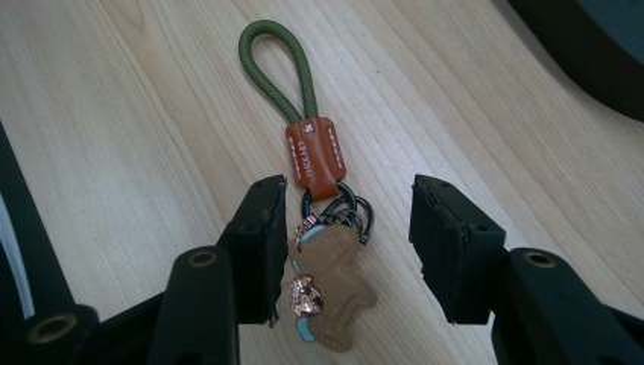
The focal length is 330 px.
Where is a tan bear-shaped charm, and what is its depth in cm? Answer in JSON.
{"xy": [330, 248], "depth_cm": 15.4}
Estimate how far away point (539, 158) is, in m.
0.162
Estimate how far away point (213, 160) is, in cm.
17.7
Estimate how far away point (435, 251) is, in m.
0.083
